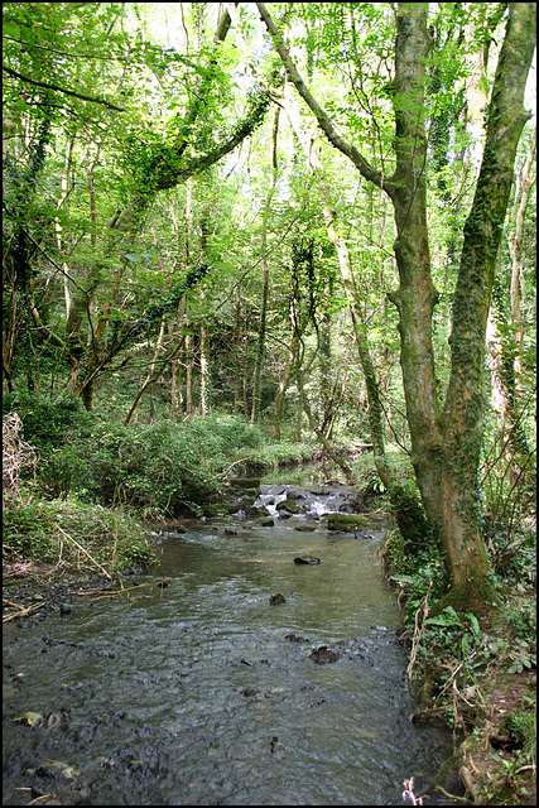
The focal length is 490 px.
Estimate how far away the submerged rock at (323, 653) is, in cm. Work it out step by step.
Edge pixels: (308, 656), (338, 653)
Actual size ≈ 31.5 cm
Size in pixels = √((338 − 308)² + (656 − 653)²) = 30 px
Depth = focal length × actual size / size in pixels = 490 × 31.5 / 30 = 514.5 cm
